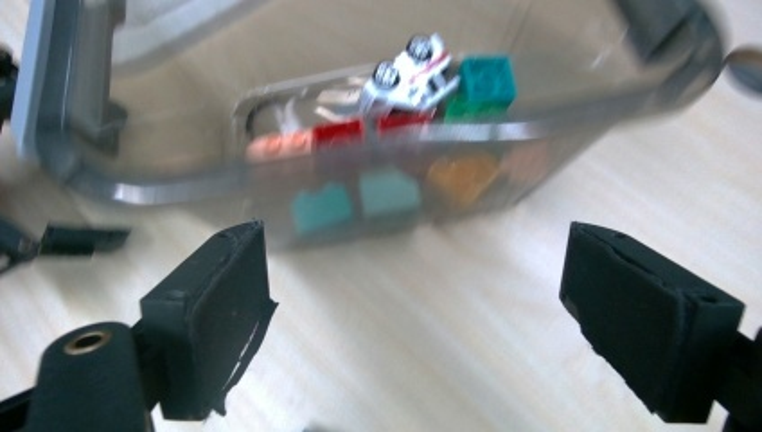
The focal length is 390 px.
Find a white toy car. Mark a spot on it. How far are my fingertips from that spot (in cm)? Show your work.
Where the fingertips would meet: pixel (411, 238), depth ~ 11.2 cm
White toy car: pixel (408, 85), depth ~ 23.5 cm
Forward = object depth - fingertip depth = 23.5 - 11.2 = 12.3 cm
Right of the fingertips ~ 0.8 cm
Down from the fingertips ~ -8.5 cm
Straight-line distance = sqrt(forward**2 + right**2 + down**2) = sqrt(12.3**2 + 0.8**2 + (-8.5)**2) = 15.0 cm
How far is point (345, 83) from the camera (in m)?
0.289
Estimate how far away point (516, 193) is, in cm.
23.4
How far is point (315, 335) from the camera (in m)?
0.226
